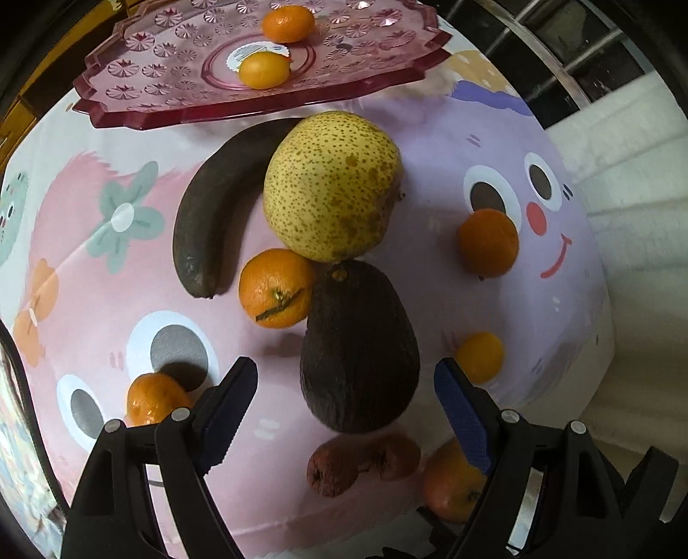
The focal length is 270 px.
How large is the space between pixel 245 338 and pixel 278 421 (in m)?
0.05

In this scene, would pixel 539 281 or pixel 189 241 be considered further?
pixel 539 281

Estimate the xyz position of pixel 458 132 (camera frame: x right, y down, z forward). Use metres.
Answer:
(0.098, -0.136, 0.180)

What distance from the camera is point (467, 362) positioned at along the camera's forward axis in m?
0.15

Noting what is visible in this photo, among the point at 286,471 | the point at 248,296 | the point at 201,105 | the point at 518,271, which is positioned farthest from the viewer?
the point at 518,271

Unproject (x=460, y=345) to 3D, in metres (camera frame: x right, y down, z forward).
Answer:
(0.081, 0.037, 0.167)

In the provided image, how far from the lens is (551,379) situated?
18.8 centimetres

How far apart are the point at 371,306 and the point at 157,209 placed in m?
0.15

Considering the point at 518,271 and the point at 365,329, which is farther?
the point at 518,271

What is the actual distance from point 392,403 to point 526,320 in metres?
0.15

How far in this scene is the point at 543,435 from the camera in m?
0.06

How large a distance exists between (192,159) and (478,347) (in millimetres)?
219

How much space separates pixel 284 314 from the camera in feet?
0.39

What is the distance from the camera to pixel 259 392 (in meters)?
0.14

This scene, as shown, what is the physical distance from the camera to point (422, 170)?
0.556 ft

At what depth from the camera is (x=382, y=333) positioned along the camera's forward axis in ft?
0.34

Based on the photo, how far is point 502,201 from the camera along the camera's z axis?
7.23 inches

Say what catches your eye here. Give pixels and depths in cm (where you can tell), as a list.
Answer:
- dark avocado (359, 348): 10.1 cm
- blackened banana (211, 201): 11.8 cm
- mandarin (288, 23)
- kumquat (263, 71): 12.5 cm
- pink faceted tray (142, 86)
- orange (277, 289): 11.5 cm
